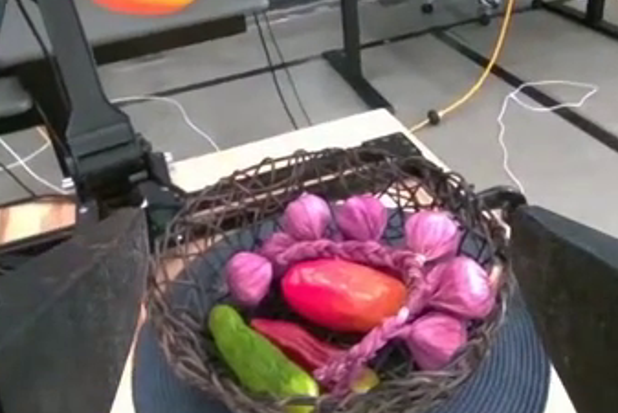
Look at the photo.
- the green cucumber at (261, 360) fingertip range: 387 millimetres
- vertical error from the gripper axis to the red-orange mango at (338, 294), wrist view: 256 millimetres down
- remaining stroke from fingertips to the red-orange mango at (338, 294): 330 millimetres
